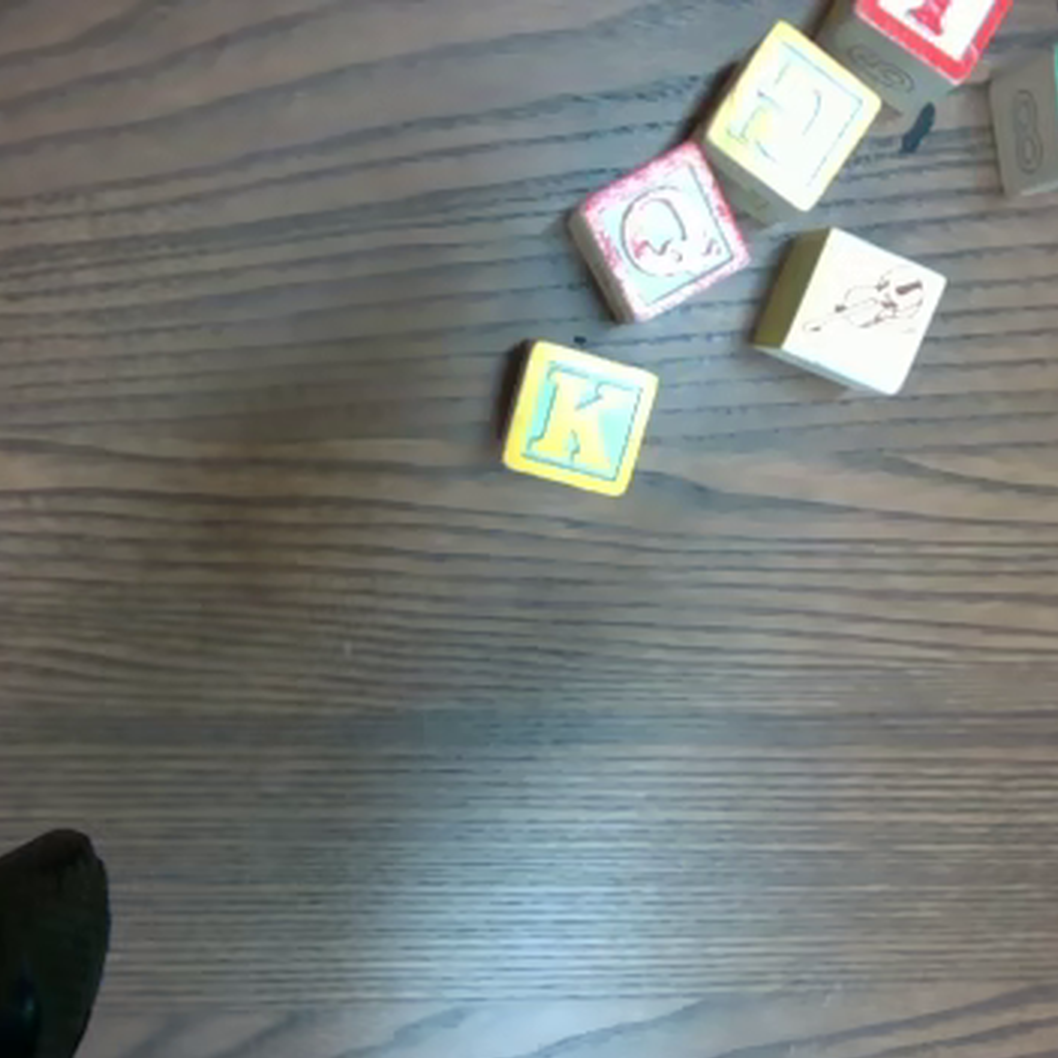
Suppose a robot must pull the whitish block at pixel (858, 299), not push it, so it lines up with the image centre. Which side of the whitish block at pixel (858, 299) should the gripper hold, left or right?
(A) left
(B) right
A
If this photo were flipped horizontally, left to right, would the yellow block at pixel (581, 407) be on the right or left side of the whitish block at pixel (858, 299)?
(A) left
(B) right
B
